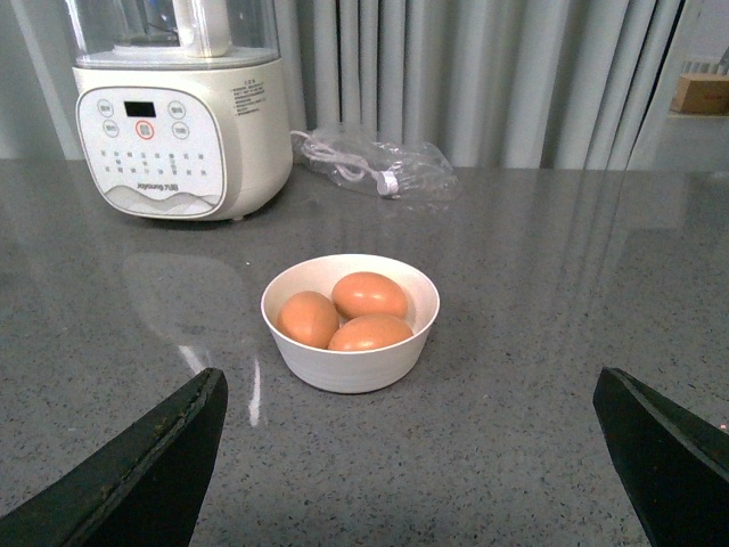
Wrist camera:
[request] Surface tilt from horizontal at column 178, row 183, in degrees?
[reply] 88
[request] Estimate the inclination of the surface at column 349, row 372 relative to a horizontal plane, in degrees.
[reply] 76
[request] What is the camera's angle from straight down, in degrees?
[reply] 59
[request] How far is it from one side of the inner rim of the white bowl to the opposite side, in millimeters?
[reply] 106
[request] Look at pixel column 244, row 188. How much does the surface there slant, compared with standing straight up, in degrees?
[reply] 7
